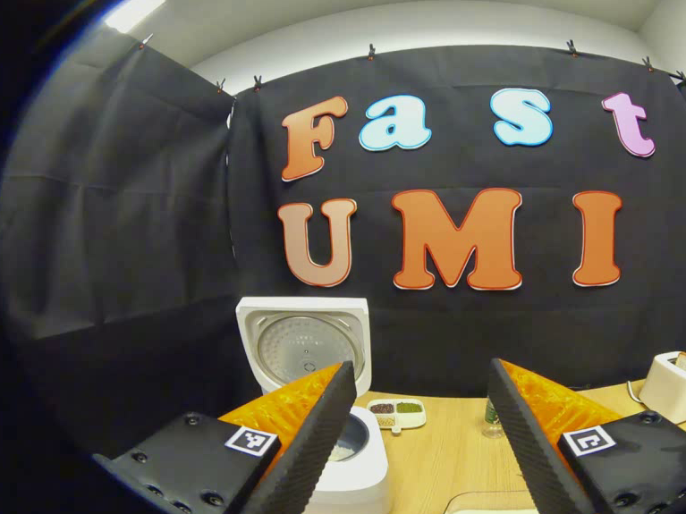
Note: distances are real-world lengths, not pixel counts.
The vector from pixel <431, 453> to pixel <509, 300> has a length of 50.6 cm.
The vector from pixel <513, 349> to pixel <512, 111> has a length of 81.4 cm.
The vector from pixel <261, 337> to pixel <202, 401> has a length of 65.3 cm.
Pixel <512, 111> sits 62.8 cm from the camera.
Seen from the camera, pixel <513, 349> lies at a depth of 67.6 cm.
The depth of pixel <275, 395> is 11.3 cm.
